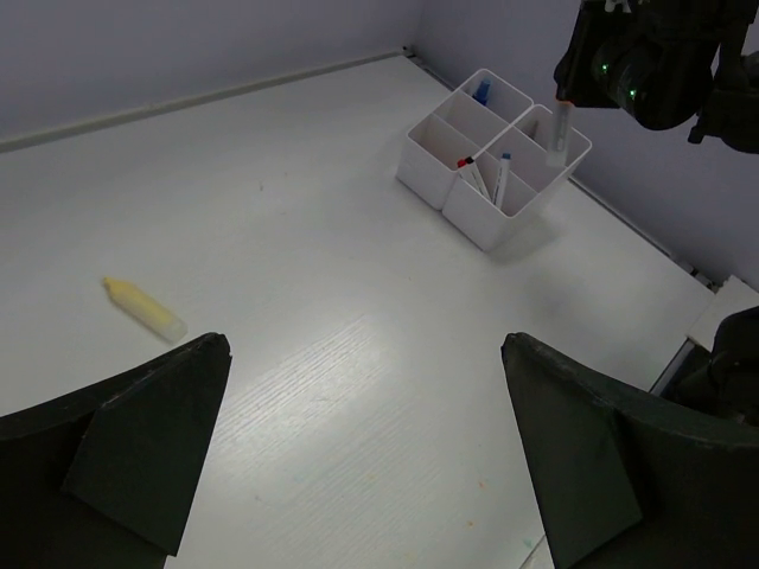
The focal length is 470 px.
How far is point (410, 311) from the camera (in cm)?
53.9
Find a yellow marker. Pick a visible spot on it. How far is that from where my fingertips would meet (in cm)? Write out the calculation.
Where the fingertips would meet: at (364, 341), depth ≈ 14.9 cm
Yellow marker: at (127, 296), depth ≈ 45.2 cm
Ahead = object depth - fingertip depth = 45.2 - 14.9 = 30.3 cm
Right of the fingertips ≈ -24.5 cm
Down from the fingertips ≈ -1.1 cm
Straight-line distance = sqrt(ahead^2 + right^2 + down^2) = sqrt(30.3^2 + (-24.5)^2 + (-1.1)^2) = 39.0 cm
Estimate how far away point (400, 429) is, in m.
0.45
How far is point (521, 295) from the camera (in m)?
0.59
